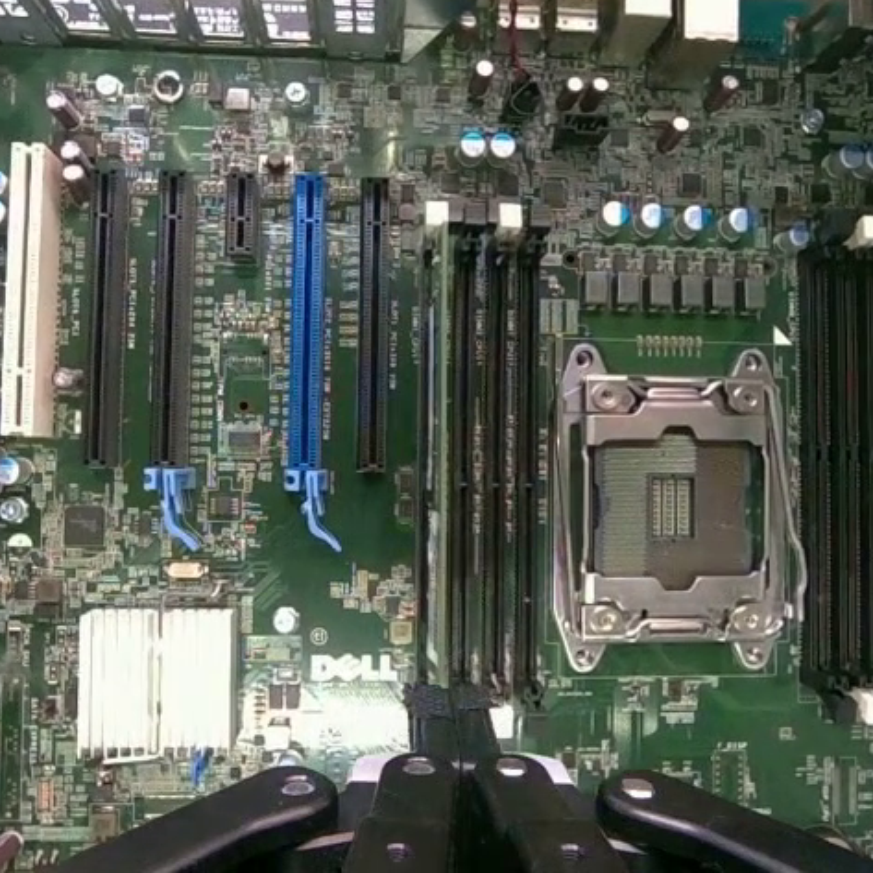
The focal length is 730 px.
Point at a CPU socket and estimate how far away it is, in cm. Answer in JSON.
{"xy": [670, 526], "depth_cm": 23.2}
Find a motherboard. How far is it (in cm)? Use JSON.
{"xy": [364, 379], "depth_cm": 22.8}
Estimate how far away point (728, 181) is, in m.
0.241
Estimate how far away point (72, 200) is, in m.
0.227
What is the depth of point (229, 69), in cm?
23.2
